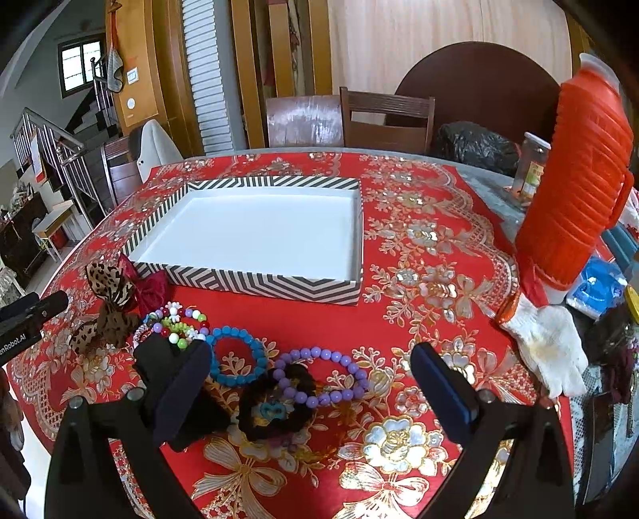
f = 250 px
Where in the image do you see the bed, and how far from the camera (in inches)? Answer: Bed not found
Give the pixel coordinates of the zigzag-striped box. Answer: (256, 280)
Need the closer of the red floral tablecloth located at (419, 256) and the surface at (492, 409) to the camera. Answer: The surface at (492, 409)
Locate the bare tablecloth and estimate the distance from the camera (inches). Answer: Not found
